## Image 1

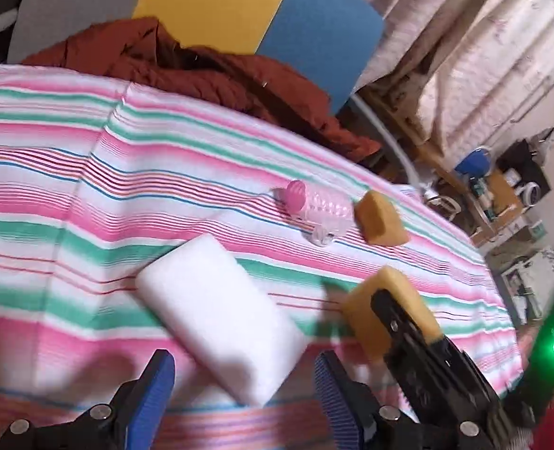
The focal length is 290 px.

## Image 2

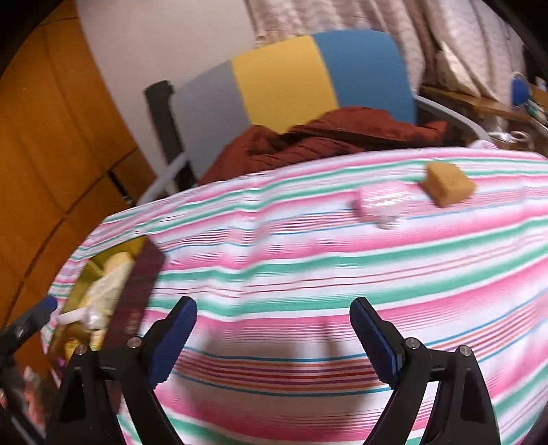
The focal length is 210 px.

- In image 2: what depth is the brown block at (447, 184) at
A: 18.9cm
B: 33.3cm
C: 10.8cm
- A
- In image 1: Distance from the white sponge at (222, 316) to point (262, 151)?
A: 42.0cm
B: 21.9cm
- B
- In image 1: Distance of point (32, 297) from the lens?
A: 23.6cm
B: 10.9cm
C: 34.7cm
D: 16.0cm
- B
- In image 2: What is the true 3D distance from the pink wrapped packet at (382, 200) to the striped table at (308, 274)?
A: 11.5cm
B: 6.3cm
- A
